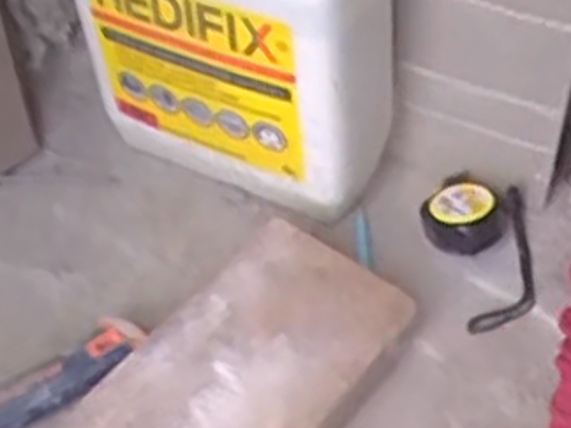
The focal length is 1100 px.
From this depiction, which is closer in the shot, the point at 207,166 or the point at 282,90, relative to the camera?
the point at 282,90

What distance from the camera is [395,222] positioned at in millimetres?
799

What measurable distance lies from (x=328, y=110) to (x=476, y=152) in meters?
0.143

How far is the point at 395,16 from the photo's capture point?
0.736 meters

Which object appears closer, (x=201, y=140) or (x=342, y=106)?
(x=342, y=106)

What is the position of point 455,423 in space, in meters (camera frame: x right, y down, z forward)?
(0.103, 0.127, 0.676)

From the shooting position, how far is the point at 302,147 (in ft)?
2.367

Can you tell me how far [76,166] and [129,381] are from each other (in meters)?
0.259

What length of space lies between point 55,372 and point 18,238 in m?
0.154

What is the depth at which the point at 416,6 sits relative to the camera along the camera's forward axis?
0.731 m

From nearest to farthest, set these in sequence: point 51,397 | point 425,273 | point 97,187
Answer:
1. point 51,397
2. point 425,273
3. point 97,187

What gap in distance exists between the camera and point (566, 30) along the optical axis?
69.2 centimetres

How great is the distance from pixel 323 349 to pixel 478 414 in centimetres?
10.5

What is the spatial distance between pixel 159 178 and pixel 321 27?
0.237 metres

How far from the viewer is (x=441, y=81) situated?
2.478 ft

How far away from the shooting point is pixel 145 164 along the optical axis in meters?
0.842

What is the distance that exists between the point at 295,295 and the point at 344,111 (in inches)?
4.74

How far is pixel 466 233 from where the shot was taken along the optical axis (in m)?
0.748

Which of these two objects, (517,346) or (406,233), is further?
(406,233)

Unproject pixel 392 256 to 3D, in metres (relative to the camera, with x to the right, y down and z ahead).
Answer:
(0.074, 0.029, 0.766)

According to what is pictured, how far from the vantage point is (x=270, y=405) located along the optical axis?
25.07 inches

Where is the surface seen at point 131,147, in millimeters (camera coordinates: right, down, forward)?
(-119, -52, 845)

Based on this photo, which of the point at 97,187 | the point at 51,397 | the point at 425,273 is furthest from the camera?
the point at 97,187
